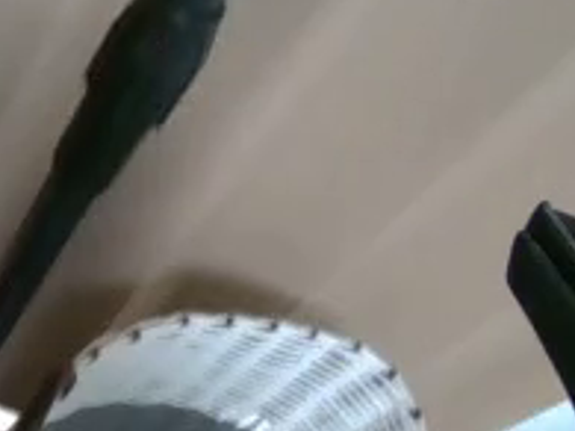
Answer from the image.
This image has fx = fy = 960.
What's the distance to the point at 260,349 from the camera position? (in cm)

Estimated at 79.7 cm.

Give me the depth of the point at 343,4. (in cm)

It's 65.2 cm away.

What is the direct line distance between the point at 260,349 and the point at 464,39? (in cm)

They're about 28.6 cm apart.

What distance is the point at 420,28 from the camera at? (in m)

About 0.687 m from the camera.

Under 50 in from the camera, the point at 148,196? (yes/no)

yes

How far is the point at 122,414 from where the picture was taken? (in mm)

It's roughly 855 mm from the lens.

